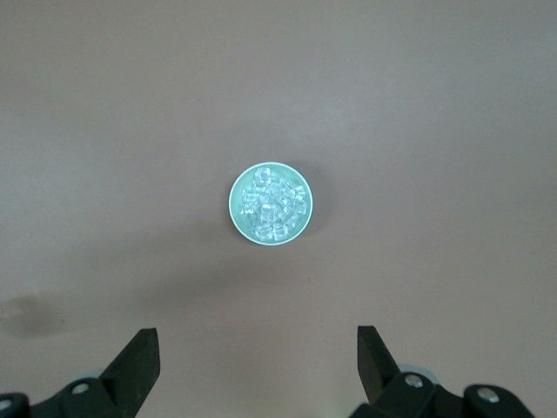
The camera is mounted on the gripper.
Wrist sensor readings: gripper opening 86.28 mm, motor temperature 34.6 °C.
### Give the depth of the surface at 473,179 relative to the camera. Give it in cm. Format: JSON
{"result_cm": 58.9}

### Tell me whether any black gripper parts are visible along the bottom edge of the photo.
Yes, there are.

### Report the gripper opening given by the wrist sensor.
The gripper opening is 86.28 mm.

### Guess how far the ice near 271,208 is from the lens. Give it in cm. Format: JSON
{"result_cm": 55.8}

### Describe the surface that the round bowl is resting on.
It rests on a plain, smooth, greyish-beige surface.

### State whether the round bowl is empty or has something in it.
The bowl is filled with small, clear, cube-like pieces.

